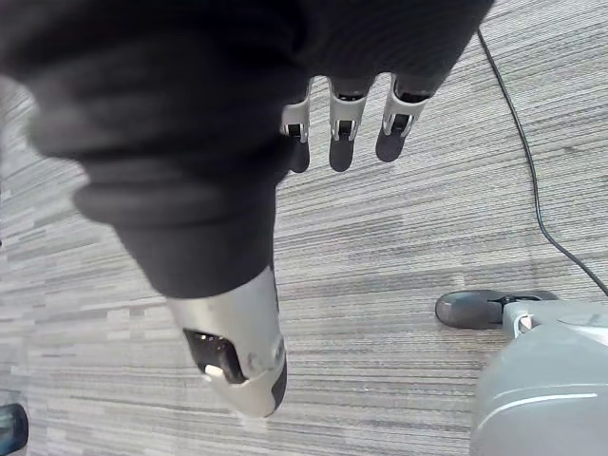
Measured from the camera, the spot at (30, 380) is 1052 mm away.
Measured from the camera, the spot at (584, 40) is 476 mm away.
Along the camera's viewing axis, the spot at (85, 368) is 916 mm out.
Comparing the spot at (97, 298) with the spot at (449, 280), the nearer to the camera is the spot at (449, 280).
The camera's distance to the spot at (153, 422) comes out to 769 mm.
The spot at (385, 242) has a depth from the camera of 565 mm.
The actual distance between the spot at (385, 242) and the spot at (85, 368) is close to 1014 mm.
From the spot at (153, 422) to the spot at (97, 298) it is 433 mm.
